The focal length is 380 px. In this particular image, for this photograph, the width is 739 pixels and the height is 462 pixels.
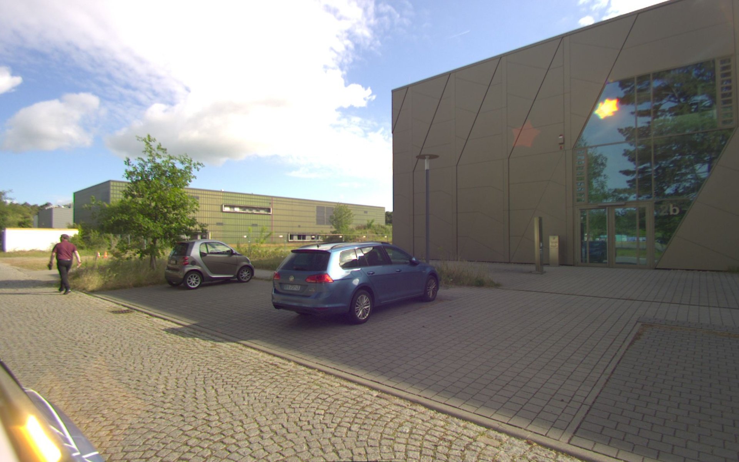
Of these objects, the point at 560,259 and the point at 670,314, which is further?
the point at 560,259

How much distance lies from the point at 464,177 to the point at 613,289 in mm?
10638

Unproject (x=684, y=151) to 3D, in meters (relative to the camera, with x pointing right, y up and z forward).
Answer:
(26.99, 6.35, 32.30)

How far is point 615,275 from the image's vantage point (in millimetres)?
12715

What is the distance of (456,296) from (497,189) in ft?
34.2

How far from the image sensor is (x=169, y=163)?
51.5ft

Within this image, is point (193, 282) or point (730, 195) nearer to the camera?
point (193, 282)

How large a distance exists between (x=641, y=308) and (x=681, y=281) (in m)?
5.17

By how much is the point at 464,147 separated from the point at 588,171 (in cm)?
591

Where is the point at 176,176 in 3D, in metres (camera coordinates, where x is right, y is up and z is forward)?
(-7.64, 2.11, 15.63)

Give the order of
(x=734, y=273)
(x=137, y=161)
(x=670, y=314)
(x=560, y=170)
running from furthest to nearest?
(x=560, y=170), (x=137, y=161), (x=734, y=273), (x=670, y=314)

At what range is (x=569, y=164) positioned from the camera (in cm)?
1653

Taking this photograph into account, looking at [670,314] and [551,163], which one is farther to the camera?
[551,163]

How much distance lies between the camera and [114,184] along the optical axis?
193 feet

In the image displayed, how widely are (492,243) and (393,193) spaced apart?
21.5 ft

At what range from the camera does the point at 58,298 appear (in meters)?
10.6

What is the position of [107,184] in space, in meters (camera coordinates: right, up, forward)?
(-39.29, 6.81, 59.00)

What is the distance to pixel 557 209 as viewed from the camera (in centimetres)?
1677

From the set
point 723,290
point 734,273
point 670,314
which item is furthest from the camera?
point 734,273

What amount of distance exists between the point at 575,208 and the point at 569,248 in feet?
5.64

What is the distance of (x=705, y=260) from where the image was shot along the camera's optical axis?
1356cm

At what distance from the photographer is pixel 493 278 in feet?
37.5

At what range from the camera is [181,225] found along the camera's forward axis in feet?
51.6
